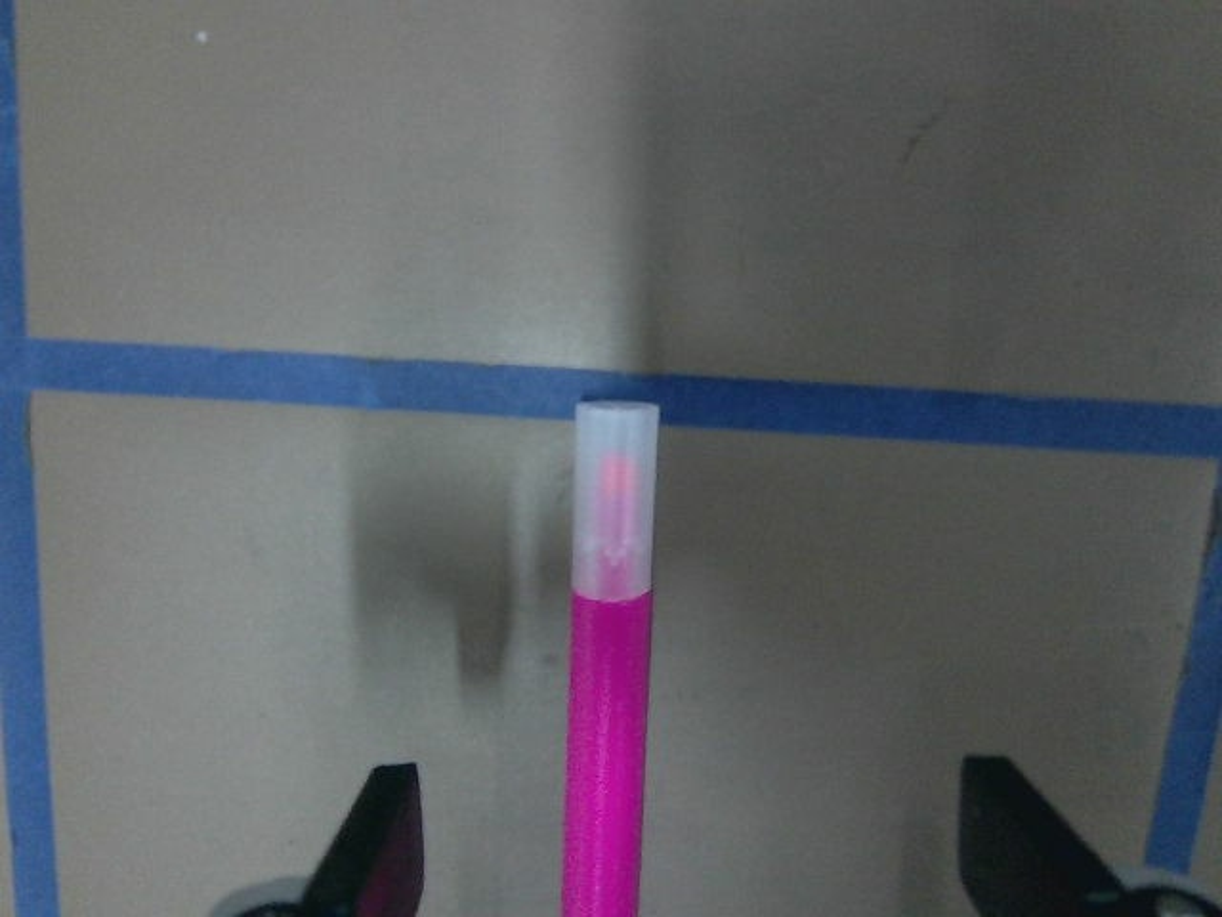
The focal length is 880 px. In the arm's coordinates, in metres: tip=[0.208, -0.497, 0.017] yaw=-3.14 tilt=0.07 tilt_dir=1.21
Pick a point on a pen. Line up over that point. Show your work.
Pen: at (611, 765)
Going straight down, the gripper lands at: (678, 713)
Offset right in the image ≈ -0.013 m
Offset up in the image ≈ 0.000 m
Image right, in the arm's axes = (cos(yaw), sin(yaw)) = (cos(-3.14), sin(-3.14)) = (-1.000, -0.002)
Image up, in the arm's axes = (-sin(yaw), cos(yaw)) = (0.002, -1.000)
Move = offset right × image right + offset up × image up = -0.013 × (-1.000, -0.002) + 0.000 × (0.002, -1.000) = (0.013, 0.000) m
Goal = tip + move = (0.208, -0.497) + (0.013, 0.000) = (0.221, -0.497) m
Distance to move = √(0.013² + 0.000²) = 0.013 m
Lined up already (within 0.02 m)? 0.013 < 0.02, so yes
